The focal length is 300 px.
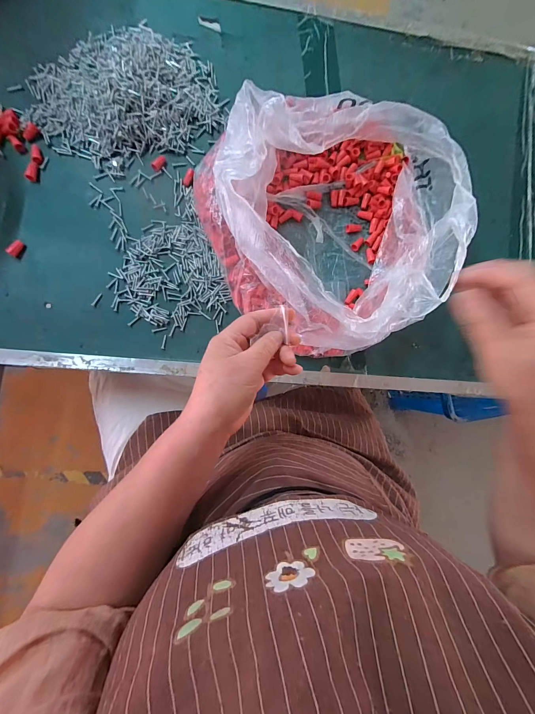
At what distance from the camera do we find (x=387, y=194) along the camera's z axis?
17.87 inches

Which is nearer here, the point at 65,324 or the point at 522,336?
the point at 522,336

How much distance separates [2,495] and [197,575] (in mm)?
1273

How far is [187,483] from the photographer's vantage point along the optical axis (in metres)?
0.261

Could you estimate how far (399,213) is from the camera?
0.433m

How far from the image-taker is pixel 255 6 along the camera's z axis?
18.35 inches

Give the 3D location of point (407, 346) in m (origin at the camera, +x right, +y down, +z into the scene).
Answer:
(0.217, -0.016, 0.459)

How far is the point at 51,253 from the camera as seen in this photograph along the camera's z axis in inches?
16.13

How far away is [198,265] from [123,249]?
4.13 inches

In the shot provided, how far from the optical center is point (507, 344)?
0.230m

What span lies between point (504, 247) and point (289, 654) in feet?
1.985

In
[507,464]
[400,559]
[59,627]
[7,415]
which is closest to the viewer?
[400,559]

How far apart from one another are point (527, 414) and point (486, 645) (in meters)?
0.175

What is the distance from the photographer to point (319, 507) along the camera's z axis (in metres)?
0.255

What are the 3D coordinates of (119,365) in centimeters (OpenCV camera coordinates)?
(-20.5, 1.1, 41.1)

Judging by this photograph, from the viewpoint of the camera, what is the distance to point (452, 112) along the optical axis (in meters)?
0.496

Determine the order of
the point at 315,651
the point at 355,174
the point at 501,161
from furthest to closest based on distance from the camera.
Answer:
the point at 501,161
the point at 355,174
the point at 315,651

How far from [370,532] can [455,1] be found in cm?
236.8

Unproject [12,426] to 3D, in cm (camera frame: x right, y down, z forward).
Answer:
(-94.4, 25.9, 109.6)

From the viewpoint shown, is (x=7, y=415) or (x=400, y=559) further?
(x=7, y=415)

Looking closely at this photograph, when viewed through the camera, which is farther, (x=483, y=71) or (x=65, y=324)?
(x=483, y=71)

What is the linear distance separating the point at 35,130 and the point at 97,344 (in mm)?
305

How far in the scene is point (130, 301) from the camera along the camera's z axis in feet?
1.360
